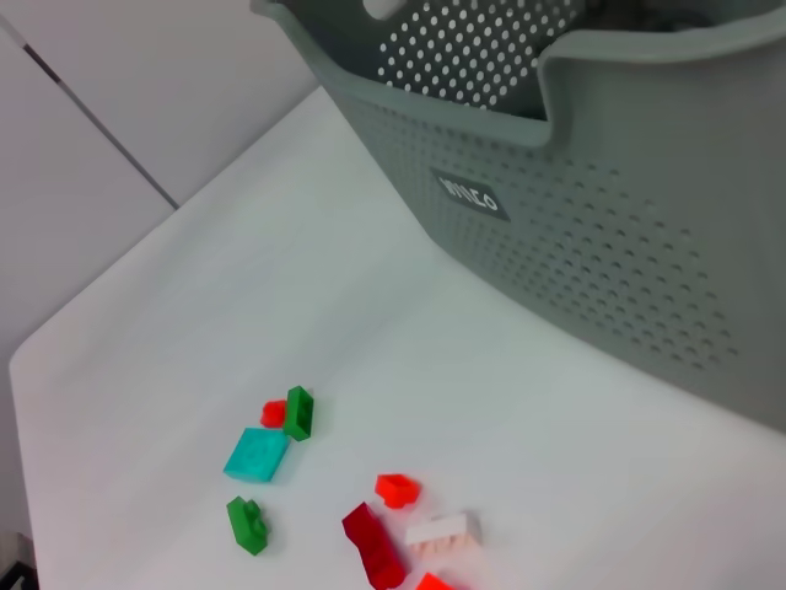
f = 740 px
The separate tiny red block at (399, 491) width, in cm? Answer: ~2.1 centimeters
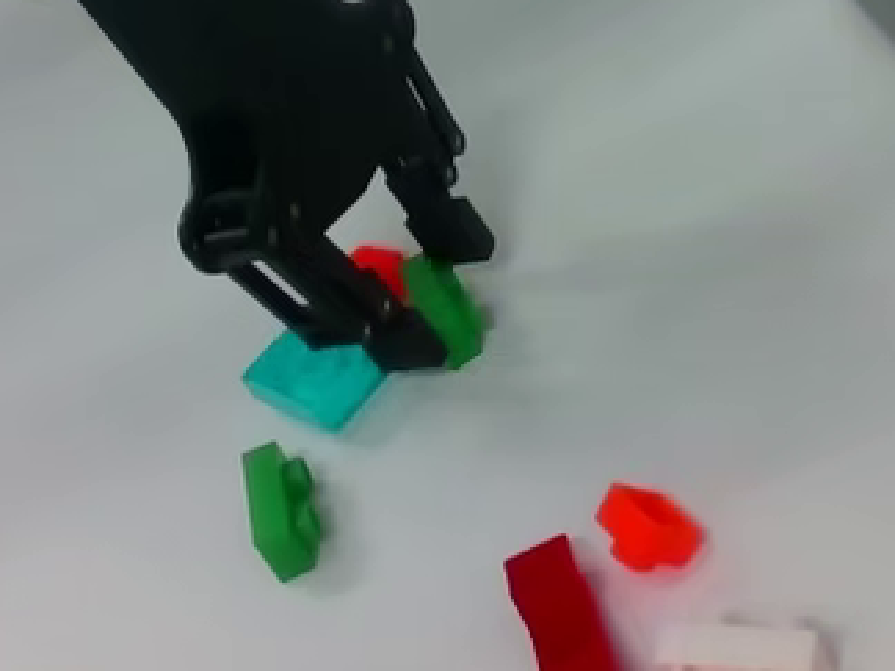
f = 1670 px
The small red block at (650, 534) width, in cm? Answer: ~2.1 centimeters
